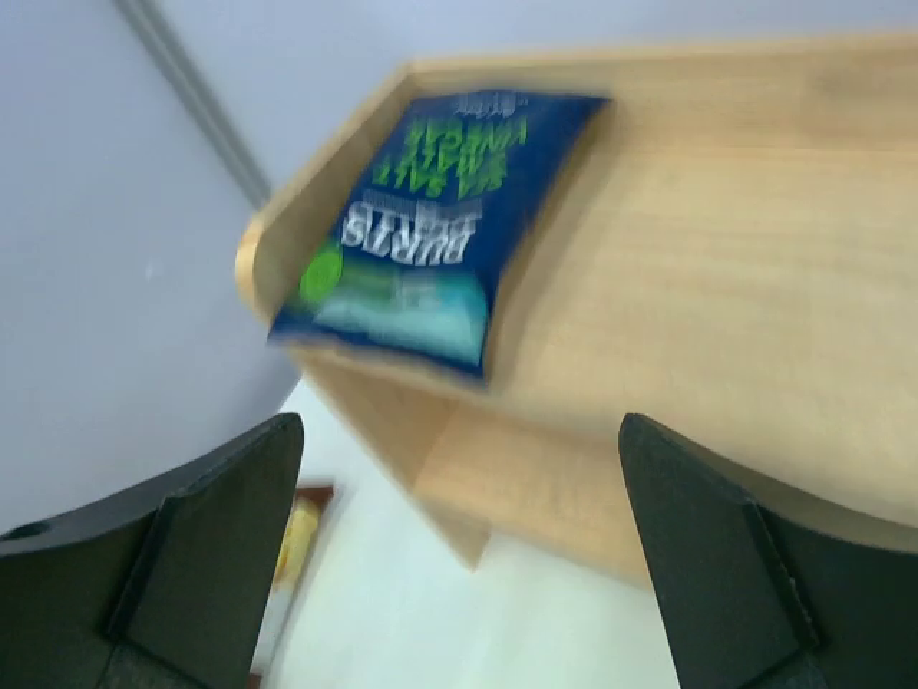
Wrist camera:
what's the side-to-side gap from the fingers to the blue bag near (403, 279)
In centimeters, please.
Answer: left by 2.7cm
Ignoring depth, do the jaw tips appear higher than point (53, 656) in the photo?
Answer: yes
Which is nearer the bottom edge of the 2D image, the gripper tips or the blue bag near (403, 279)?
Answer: the gripper tips
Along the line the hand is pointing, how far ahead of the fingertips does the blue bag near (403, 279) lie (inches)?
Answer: 4.7in
